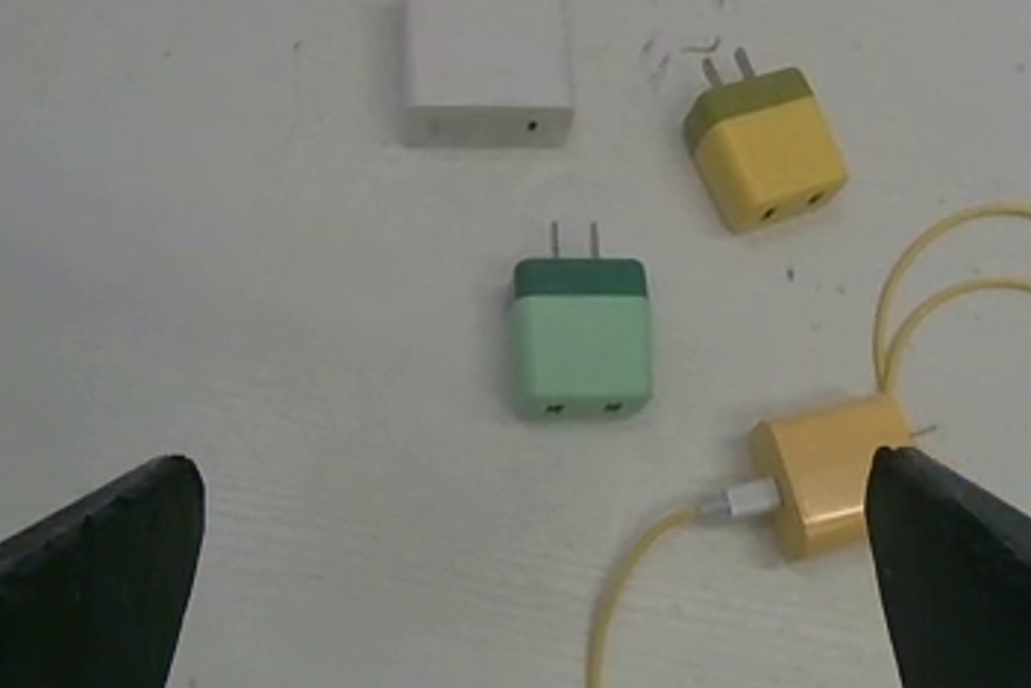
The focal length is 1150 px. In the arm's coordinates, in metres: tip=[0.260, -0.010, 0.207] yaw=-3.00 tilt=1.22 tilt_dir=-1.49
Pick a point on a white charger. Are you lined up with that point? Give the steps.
White charger: at (486, 77)
Spot straight below the gripper: (453, 616)
Offset right in the image ~ 0.002 m
Offset up in the image ~ 0.162 m
Image right, in the arm's axes = (cos(yaw), sin(yaw)) = (cos(-3.00), sin(-3.00)) = (-0.990, -0.141)
Image up, in the arm's axes = (-sin(yaw), cos(yaw)) = (0.141, -0.990)
Move = offset right * image right + offset up * image up = 0.002 * (-0.990, -0.141) + 0.162 * (0.141, -0.990) = (0.021, -0.161) m
Target = tip + move = (0.260, -0.010) + (0.021, -0.161) = (0.281, -0.171) m
Distance to move = sqrt(0.021**2 + (-0.161)**2) = 0.162 m
Lined up (within 0.02 m)? 0.162 >= 0.02, so no
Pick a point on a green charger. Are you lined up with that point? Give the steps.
Green charger: at (577, 313)
Spot straight below the gripper: (453, 616)
Offset right in the image ~ 0.032 m
Offset up in the image ~ 0.084 m
Image right, in the arm's axes = (cos(yaw), sin(yaw)) = (cos(-3.00), sin(-3.00)) = (-0.990, -0.141)
Image up, in the arm's axes = (-sin(yaw), cos(yaw)) = (0.141, -0.990)
Move = offset right * image right + offset up * image up = 0.032 * (-0.990, -0.141) + 0.084 * (0.141, -0.990) = (-0.020, -0.088) m
Target = tip + move = (0.260, -0.010) + (-0.020, -0.088) = (0.240, -0.098) m
Distance to move = sqrt((-0.020)**2 + (-0.088)**2) = 0.090 m
Lined up (within 0.02 m)? 0.090 >= 0.02, so no
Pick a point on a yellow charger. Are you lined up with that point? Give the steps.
Yellow charger: at (762, 139)
Spot straight below the gripper: (453, 616)
Offset right in the image ~ 0.093 m
Offset up in the image ~ 0.149 m
Image right, in the arm's axes = (cos(yaw), sin(yaw)) = (cos(-3.00), sin(-3.00)) = (-0.990, -0.141)
Image up, in the arm's axes = (-sin(yaw), cos(yaw)) = (0.141, -0.990)
Move = offset right * image right + offset up * image up = 0.093 * (-0.990, -0.141) + 0.149 * (0.141, -0.990) = (-0.071, -0.161) m
Target = tip + move = (0.260, -0.010) + (-0.071, -0.161) = (0.189, -0.171) m
Distance to move = sqrt((-0.071)**2 + (-0.161)**2) = 0.176 m
Lined up (within 0.02 m)? 0.176 >= 0.02, so no
